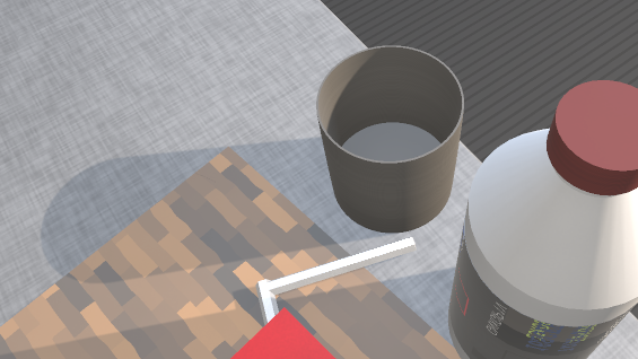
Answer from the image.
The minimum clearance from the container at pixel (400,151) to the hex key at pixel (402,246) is 0.5 centimetres.
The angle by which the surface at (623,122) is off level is 0 degrees.
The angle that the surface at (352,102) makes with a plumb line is 1 degree.
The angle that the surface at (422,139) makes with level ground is 0 degrees.
